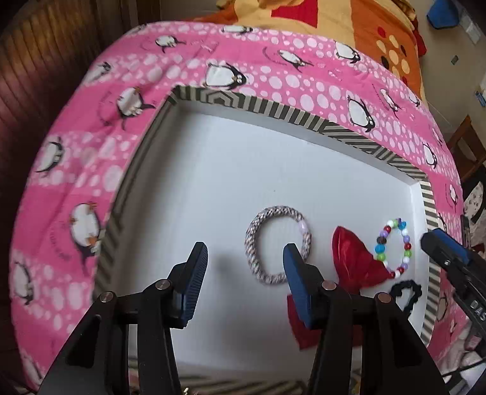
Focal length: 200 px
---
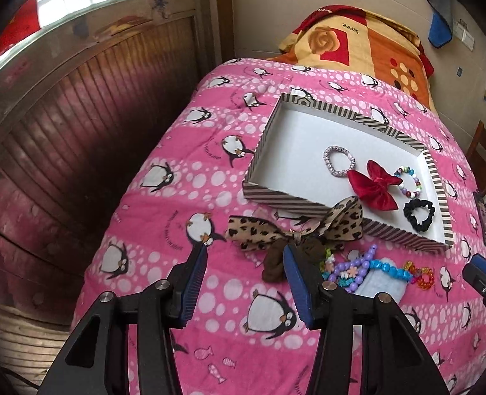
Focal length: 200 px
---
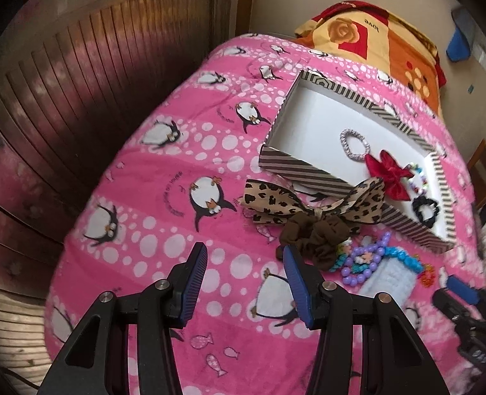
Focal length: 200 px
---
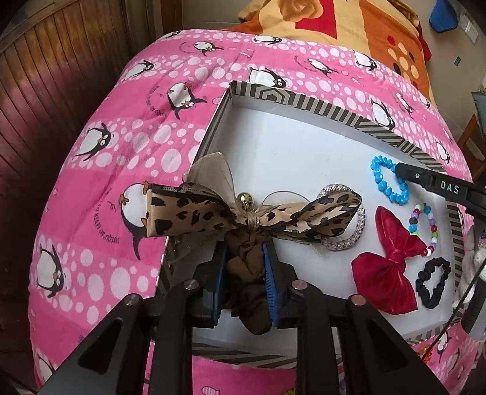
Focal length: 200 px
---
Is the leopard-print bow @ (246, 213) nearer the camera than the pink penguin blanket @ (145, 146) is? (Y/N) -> Y
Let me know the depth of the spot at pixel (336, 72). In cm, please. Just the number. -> 25.4
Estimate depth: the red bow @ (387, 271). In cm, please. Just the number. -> 11.9
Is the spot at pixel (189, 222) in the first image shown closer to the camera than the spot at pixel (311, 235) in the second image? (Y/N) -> Y
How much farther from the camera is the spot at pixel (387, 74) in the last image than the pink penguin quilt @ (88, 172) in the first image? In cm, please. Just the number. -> 11.4
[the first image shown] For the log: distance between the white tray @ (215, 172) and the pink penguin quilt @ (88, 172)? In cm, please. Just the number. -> 12.6
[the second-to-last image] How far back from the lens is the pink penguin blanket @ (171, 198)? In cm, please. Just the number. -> 19.2
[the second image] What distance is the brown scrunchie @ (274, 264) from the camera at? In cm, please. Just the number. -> 18.1
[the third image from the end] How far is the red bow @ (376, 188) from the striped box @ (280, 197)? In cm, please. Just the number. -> 14.2
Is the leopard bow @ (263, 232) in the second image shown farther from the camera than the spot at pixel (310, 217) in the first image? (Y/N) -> Y
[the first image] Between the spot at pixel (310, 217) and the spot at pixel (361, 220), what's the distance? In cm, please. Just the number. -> 6.4
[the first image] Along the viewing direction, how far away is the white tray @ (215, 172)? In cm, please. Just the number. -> 16.6
